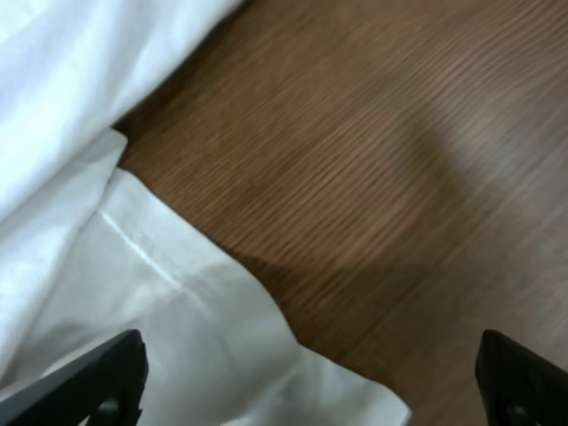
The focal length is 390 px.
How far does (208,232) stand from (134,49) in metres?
0.08

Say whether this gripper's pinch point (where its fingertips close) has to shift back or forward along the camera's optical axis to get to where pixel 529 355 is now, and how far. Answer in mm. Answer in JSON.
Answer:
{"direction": "back", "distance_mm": 21}

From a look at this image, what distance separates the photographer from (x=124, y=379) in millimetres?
88

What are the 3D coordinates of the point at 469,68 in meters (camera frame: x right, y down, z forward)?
(0.088, -0.069, 0.175)

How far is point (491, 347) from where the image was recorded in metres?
0.09

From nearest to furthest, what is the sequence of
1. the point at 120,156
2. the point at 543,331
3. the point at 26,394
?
the point at 26,394 → the point at 543,331 → the point at 120,156

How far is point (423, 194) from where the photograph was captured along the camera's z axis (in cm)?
15.8

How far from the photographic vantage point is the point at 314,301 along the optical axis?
148 mm

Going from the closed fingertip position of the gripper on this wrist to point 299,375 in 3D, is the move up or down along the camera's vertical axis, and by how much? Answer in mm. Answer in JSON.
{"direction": "down", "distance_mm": 26}

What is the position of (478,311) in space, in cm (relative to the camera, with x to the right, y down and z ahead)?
(7.6, 3.9, 14.4)

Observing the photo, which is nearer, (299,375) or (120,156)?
(299,375)

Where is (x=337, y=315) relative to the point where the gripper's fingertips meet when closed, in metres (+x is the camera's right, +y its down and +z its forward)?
(0.014, 0.005, 0.051)

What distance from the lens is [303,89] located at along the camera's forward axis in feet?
0.57

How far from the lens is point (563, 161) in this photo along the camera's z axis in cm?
15.9

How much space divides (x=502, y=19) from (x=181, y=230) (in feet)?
0.60

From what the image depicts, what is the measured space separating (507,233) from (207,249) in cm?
12.3

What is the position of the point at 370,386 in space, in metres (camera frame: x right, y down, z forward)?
(0.032, 0.064, 0.138)

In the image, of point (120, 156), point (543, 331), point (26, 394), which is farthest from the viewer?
point (120, 156)

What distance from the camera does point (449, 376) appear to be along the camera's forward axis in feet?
0.45

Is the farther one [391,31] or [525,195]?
[391,31]

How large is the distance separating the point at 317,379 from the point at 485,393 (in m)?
0.07

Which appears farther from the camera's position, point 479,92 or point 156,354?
point 479,92

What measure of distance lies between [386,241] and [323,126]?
0.190 ft

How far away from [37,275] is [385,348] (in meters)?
0.12

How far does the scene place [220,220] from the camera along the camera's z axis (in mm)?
159

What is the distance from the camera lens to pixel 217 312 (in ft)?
0.49

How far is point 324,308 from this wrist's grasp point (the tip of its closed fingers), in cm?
5.3
